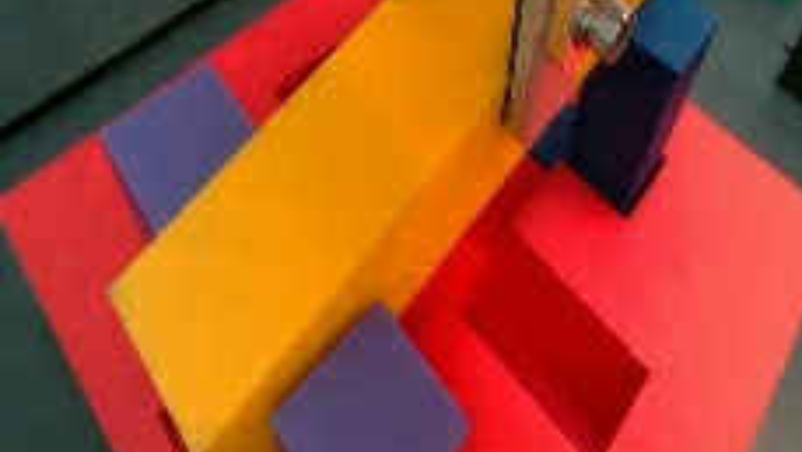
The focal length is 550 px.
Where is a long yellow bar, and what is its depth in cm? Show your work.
Location: (379, 166)
Edges: (320, 74), (472, 219)
Apparent size = sqrt((472 - 320)^2 + (219 - 74)^2) = 210 px
True size: about 5.1 cm
Distance = focal length * true size / apparent size = 550 * 5.1 / 210 = 13.4 cm
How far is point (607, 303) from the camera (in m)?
0.19
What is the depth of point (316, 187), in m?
0.12
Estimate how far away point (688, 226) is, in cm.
21.1
